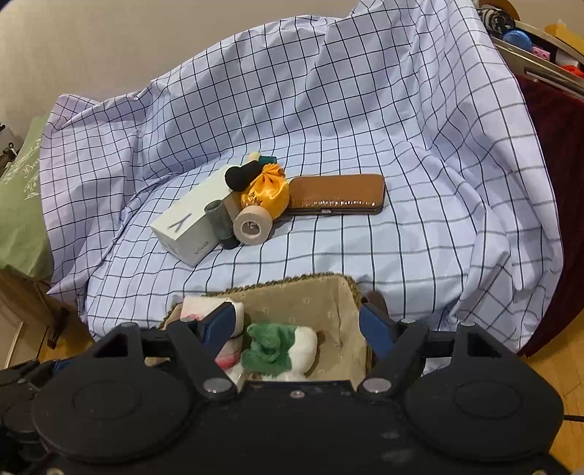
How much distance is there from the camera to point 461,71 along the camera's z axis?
0.291 m

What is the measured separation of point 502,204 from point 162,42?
2.469 feet

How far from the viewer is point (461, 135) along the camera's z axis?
0.337 m

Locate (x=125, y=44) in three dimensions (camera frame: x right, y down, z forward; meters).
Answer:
(-0.439, -0.494, 0.448)

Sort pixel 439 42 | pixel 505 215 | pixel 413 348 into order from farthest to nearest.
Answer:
pixel 439 42 > pixel 505 215 > pixel 413 348

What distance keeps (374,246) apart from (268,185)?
16.8 centimetres

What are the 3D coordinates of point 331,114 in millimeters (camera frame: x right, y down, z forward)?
(70, -263, 528)

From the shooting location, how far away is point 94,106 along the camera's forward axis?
49.3cm

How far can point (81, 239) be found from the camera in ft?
1.457

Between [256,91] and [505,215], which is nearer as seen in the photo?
[505,215]

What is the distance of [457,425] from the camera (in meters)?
0.039

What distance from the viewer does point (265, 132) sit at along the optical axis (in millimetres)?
595

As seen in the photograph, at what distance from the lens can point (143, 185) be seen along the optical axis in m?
0.600

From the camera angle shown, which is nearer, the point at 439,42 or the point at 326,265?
the point at 326,265

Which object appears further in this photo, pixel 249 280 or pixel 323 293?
pixel 249 280

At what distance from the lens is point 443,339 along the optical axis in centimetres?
7.8

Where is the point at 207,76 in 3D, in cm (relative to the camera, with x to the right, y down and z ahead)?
(-19.9, -35.7, 49.4)

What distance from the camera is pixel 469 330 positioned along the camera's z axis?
7.7 cm

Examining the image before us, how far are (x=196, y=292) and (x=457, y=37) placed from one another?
0.552 meters

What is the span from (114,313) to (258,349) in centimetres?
27.3

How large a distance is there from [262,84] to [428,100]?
0.347 metres

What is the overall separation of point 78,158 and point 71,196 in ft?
0.413

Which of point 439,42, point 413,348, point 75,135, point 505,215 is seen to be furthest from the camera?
point 75,135
